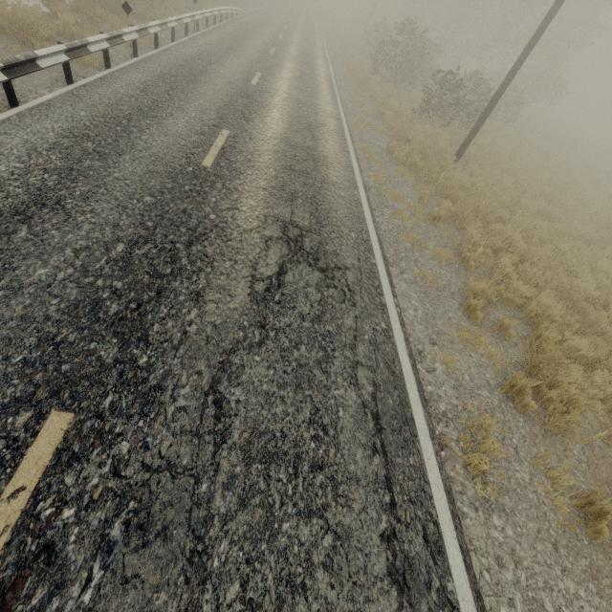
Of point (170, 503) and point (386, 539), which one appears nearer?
point (170, 503)

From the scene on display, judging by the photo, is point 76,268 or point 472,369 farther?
point 472,369

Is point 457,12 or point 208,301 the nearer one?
point 208,301

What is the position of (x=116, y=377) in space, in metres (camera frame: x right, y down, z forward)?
(-1.82, 0.68, 2.94)

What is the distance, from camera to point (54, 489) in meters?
2.27

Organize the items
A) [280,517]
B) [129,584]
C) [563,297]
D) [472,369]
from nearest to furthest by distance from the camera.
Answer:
[129,584]
[280,517]
[472,369]
[563,297]

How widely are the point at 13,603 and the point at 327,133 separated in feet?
37.6

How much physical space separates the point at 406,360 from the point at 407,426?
3.33ft

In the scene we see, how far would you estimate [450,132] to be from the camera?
50.5 feet

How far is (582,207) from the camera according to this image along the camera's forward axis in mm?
12867

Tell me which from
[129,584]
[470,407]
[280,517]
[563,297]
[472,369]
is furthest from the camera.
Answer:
[563,297]

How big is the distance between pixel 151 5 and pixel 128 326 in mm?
20503

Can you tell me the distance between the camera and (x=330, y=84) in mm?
15898

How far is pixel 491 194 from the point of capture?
11.0m

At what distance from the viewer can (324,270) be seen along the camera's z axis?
5086 mm

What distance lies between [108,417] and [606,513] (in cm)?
544

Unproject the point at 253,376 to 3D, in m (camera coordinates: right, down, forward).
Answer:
(-0.57, 0.78, 3.38)

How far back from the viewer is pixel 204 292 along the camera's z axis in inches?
156

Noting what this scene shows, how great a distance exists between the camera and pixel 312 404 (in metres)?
3.37

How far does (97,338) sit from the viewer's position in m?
3.13

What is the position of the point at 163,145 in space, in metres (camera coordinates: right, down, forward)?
(-2.94, -3.29, 6.29)

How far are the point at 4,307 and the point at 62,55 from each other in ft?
22.7

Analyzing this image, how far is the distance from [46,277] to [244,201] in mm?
3317
